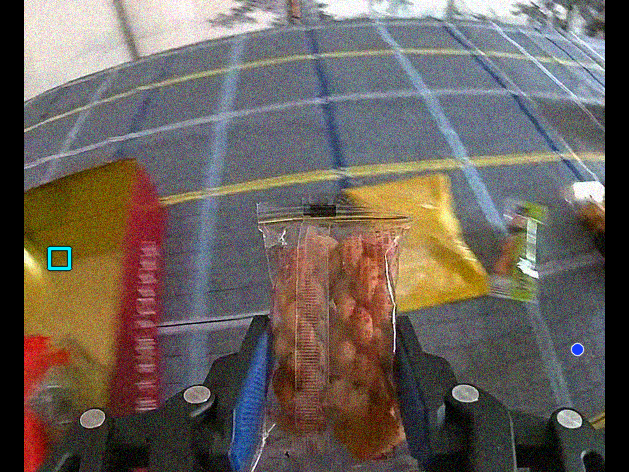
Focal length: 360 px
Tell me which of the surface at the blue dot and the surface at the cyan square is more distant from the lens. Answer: the surface at the cyan square
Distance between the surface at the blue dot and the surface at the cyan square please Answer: 38.5 centimetres
